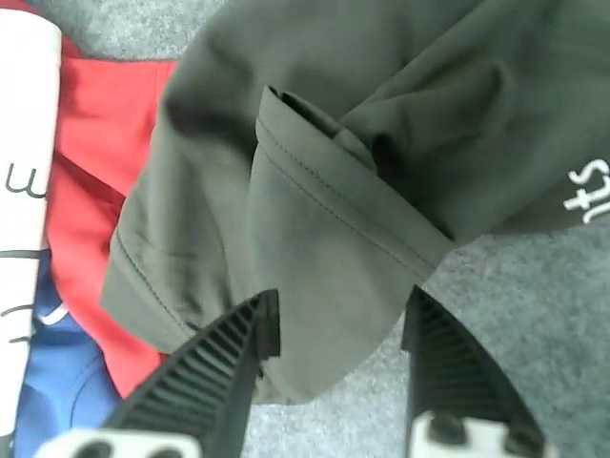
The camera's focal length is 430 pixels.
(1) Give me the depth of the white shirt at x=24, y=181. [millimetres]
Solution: 185 mm
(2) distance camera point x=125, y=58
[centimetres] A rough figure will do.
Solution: 21 cm
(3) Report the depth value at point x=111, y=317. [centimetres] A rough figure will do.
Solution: 19 cm
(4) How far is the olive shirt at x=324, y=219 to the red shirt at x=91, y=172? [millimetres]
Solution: 116 mm
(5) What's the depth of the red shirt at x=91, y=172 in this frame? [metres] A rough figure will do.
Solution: 0.20 m
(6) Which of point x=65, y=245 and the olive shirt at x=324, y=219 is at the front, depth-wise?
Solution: the olive shirt at x=324, y=219
